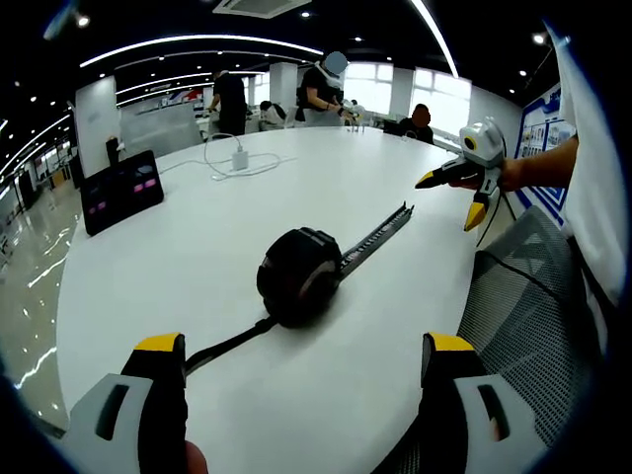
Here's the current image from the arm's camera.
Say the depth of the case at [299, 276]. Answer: 6.4 in
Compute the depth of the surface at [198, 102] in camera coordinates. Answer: 187.2 in
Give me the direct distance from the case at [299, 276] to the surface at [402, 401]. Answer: 6.0 in
